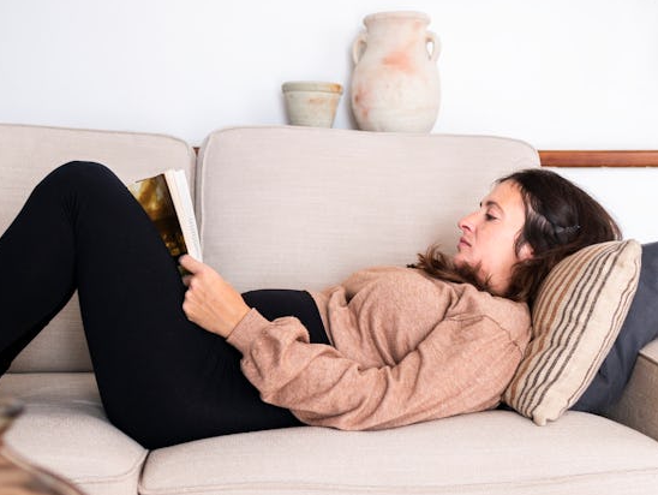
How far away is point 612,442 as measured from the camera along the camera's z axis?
47.5 inches

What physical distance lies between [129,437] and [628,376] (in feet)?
2.63

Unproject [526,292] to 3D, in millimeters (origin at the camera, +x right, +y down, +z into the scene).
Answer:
(333, 76, 1435)

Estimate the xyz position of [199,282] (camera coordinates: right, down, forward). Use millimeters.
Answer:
(-194, 53, 1285)

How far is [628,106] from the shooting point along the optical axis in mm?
2293

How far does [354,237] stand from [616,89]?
3.31ft

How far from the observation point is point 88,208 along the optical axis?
1.26 metres

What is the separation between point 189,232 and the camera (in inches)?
54.1

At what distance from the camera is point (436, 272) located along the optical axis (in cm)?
148

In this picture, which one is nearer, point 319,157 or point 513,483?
point 513,483

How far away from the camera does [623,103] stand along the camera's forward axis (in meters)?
2.29

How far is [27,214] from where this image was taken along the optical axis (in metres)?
1.26

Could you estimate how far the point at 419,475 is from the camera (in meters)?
1.13

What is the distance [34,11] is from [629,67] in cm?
155

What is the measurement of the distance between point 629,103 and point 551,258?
1030 millimetres

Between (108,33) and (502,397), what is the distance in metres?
1.41

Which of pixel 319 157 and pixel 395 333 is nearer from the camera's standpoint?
pixel 395 333

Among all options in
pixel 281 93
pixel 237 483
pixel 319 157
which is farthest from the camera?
pixel 281 93

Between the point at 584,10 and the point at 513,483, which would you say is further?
the point at 584,10

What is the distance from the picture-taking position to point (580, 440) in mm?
1205

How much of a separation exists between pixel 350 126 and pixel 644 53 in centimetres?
81

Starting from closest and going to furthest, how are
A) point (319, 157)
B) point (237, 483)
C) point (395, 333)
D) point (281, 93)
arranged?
point (237, 483) → point (395, 333) → point (319, 157) → point (281, 93)

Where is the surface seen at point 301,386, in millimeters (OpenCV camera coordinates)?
(-38, 198, 1218)
